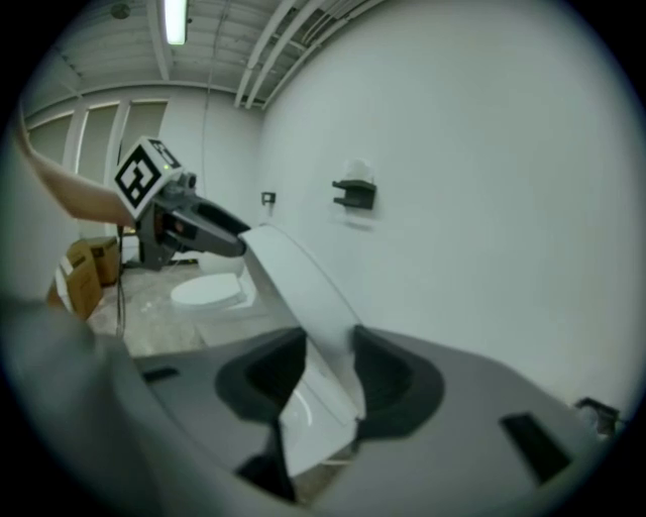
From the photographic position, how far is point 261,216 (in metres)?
1.795

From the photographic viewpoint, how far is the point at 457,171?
0.324m

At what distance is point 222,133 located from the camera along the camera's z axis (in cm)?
162.9

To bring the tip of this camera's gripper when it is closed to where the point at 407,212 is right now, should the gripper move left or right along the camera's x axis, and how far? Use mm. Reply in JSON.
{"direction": "right", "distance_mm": 276}

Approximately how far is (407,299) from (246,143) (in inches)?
109.86

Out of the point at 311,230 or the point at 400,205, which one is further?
the point at 311,230

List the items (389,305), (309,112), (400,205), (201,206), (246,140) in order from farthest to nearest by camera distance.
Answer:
(246,140)
(309,112)
(389,305)
(400,205)
(201,206)

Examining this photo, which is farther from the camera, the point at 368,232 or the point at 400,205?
the point at 368,232

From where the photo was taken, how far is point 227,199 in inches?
78.02

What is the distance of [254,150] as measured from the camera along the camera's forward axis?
198.1 cm

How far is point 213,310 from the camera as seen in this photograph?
71.5 centimetres

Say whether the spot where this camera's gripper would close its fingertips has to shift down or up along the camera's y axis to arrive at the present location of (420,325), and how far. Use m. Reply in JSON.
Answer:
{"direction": "down", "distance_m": 0.196}

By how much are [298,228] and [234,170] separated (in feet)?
5.996

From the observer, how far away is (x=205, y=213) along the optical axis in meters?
0.196

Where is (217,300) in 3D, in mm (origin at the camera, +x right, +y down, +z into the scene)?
(-622, 265, 725)

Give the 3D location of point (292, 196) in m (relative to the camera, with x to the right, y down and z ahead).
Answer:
(-0.276, -0.444, 1.116)

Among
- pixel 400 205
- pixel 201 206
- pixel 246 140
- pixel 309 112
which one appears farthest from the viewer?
pixel 246 140

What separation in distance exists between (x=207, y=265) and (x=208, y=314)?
101.0 centimetres

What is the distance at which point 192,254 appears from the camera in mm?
1895

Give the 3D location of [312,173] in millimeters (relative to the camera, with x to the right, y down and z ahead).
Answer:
(-97, -505, 883)

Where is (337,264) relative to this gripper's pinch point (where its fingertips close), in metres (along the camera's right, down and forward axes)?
(0.057, 0.000, 0.655)

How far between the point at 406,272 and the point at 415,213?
0.656 feet

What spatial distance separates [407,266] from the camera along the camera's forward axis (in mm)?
483

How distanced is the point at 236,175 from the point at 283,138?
120.1 centimetres

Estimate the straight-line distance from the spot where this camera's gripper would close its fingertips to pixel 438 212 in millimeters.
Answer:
476

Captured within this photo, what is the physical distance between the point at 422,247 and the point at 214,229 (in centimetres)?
52.0

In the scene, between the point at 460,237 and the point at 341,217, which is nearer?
the point at 460,237
